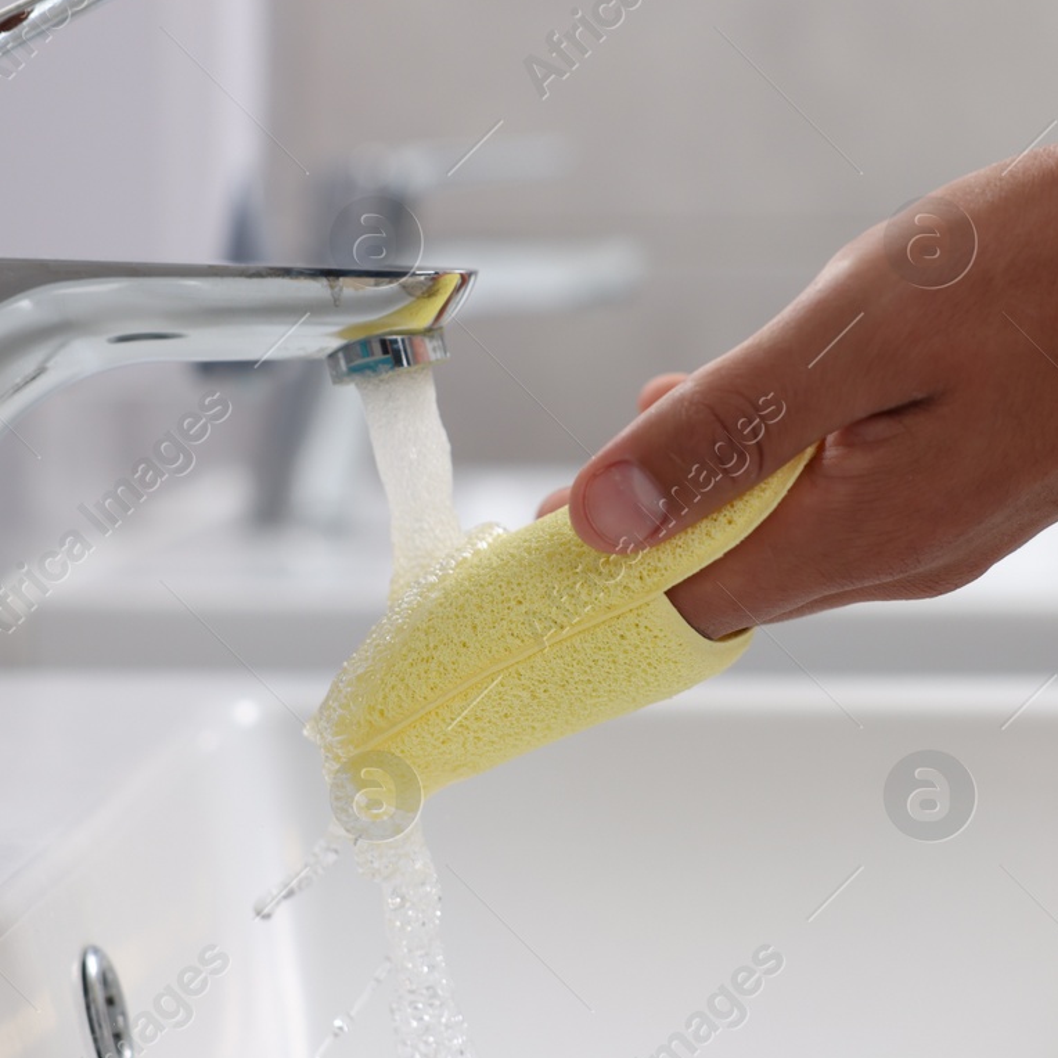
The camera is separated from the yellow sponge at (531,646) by 0.470 m.
